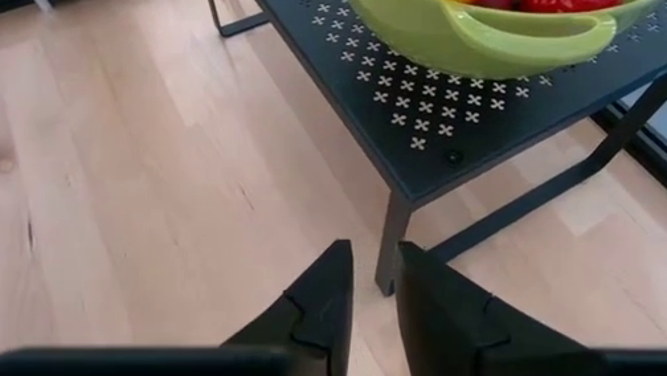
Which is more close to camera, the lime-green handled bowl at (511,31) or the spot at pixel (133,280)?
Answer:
The lime-green handled bowl at (511,31), it seems.
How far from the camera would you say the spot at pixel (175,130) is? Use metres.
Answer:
The camera is 0.392 metres from the spot at pixel (175,130).
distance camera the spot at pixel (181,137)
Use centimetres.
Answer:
It's about 38.9 centimetres away.
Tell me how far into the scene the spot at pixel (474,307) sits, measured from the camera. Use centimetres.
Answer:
The spot at pixel (474,307) sits about 7.0 centimetres away.
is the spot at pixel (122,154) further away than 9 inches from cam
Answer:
yes
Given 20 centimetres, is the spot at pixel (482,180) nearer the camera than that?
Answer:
no
